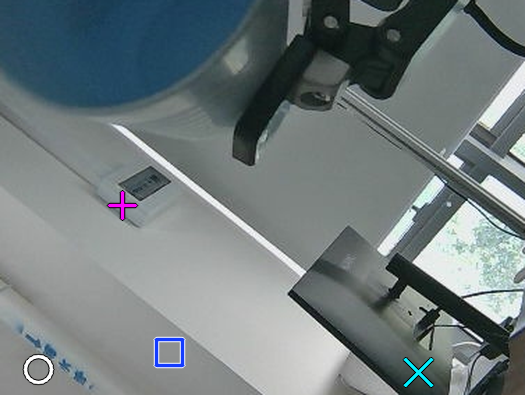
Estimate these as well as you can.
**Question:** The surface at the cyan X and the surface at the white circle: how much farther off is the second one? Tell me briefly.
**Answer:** 169 centimeters more distance.

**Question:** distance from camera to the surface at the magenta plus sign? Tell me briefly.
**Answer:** About 269 centimeters.

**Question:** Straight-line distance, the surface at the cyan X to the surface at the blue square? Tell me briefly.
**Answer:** About 153 centimeters apart.

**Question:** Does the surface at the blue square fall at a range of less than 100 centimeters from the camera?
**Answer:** no

